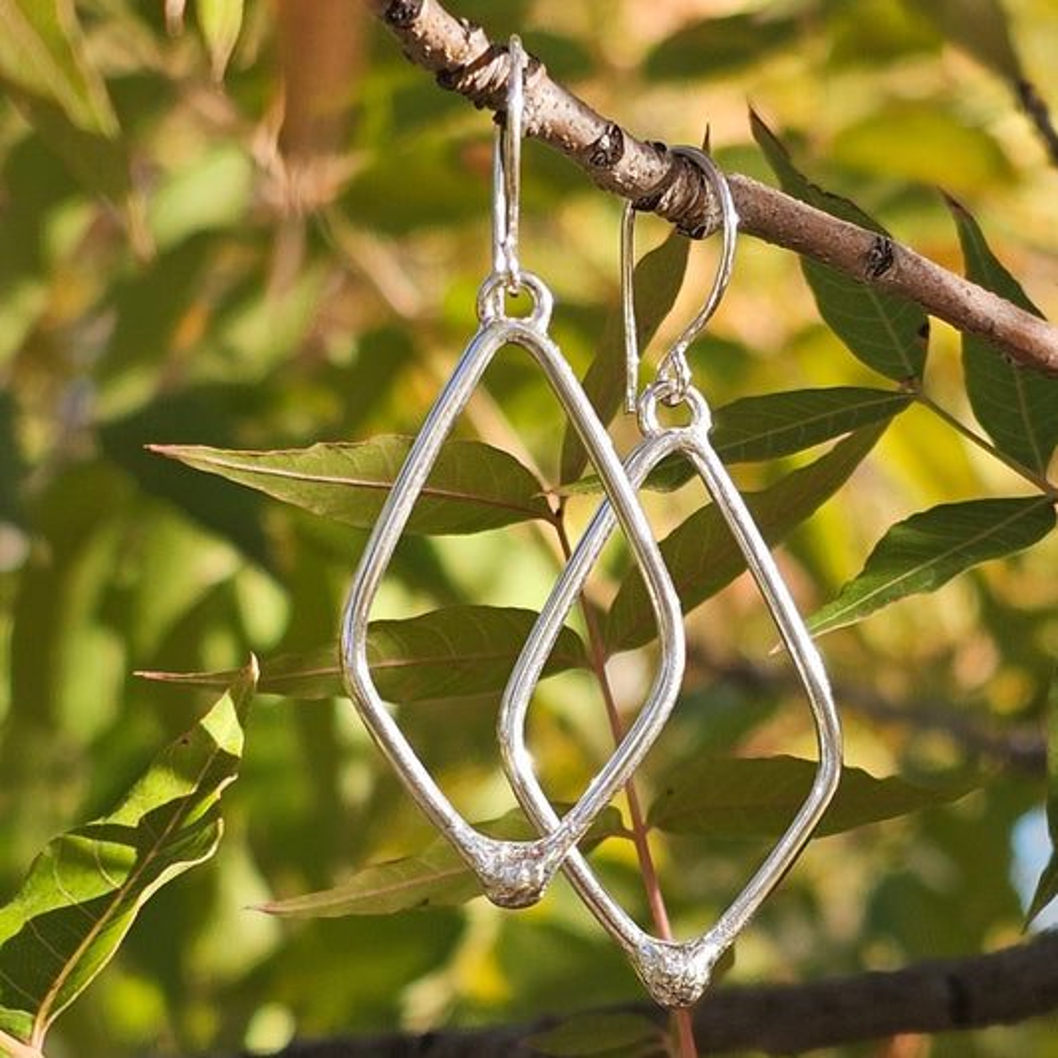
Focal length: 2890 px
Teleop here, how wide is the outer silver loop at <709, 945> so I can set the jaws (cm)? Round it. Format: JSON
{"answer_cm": 2}
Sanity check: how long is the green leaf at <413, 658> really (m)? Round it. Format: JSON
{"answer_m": 0.03}
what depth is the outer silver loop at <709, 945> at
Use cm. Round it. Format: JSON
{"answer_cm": 18}
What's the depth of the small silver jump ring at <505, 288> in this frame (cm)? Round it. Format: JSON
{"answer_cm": 19}
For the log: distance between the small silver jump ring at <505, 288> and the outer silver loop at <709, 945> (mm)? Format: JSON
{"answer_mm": 45}
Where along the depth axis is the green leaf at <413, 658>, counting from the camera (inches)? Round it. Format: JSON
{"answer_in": 8}
